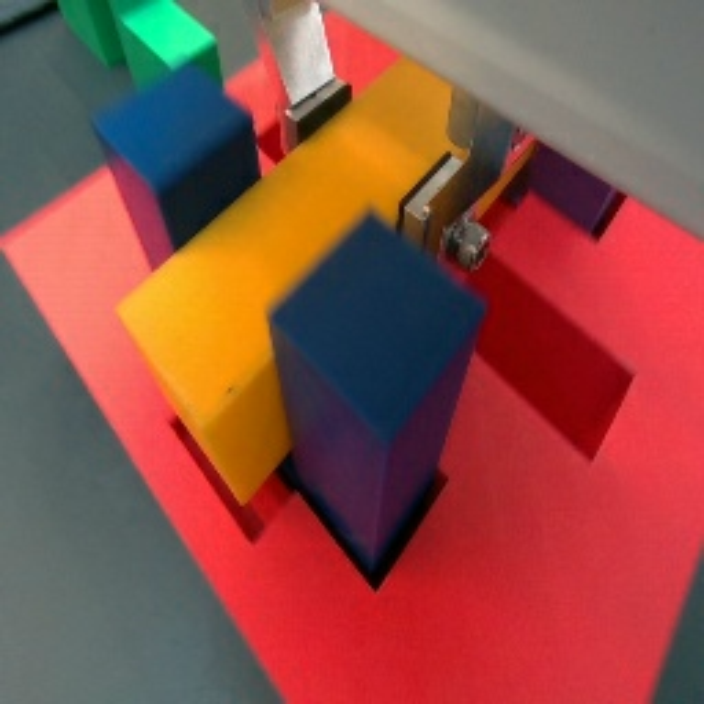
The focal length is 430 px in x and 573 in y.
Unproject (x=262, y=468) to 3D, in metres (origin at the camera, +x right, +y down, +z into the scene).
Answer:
(-0.021, 0.023, 0.113)

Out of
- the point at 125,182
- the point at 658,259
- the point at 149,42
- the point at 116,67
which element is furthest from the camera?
the point at 116,67

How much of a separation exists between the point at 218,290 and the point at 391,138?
2.37 inches

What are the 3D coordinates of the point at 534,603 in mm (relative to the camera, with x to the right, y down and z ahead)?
(52, 51, 115)

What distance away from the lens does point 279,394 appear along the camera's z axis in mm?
101

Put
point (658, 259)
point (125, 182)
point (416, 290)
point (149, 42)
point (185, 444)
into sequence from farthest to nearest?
point (149, 42) > point (658, 259) > point (185, 444) > point (125, 182) > point (416, 290)

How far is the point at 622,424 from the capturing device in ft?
0.453

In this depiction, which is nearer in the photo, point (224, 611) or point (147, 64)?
point (224, 611)

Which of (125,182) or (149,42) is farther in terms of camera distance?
(149,42)

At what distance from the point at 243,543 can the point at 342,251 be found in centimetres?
7.0

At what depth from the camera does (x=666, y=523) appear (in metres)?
0.125

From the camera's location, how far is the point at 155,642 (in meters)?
0.158

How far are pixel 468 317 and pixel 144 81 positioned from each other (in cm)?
26.0

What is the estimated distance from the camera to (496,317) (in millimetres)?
182

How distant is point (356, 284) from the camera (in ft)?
0.277

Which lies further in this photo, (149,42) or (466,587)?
(149,42)

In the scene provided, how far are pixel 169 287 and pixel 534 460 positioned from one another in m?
0.112

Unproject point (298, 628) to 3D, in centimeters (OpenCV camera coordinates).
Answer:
(-1.2, 5.4, 11.1)

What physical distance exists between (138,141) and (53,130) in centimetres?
22.6

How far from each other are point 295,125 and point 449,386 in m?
0.075

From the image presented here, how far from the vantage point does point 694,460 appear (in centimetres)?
13.3

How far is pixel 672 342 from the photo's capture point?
152mm

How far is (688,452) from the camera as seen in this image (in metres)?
0.134
